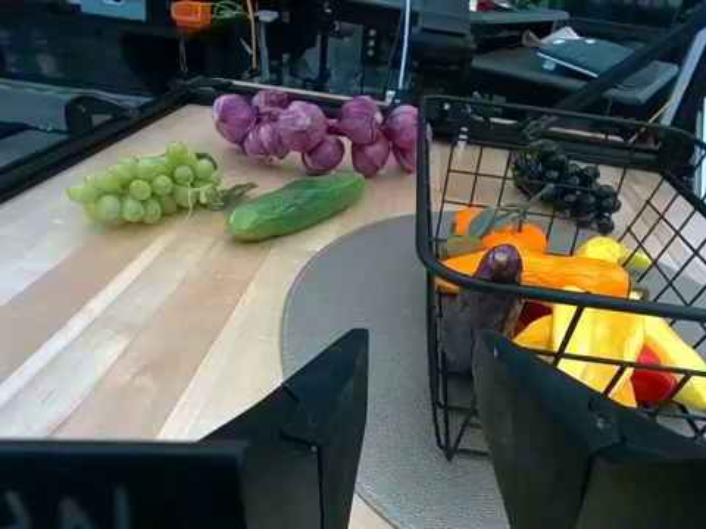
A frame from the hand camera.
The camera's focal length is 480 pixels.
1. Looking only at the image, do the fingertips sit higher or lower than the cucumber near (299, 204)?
lower
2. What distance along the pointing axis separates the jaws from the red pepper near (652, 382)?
0.14 meters
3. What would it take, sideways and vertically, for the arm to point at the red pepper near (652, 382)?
right 0.15 meters and down 0.10 meters
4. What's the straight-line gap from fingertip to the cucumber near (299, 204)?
0.34 meters
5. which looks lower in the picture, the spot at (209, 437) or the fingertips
the spot at (209, 437)
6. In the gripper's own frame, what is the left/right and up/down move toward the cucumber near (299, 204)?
left 0.08 meters and down 0.04 meters
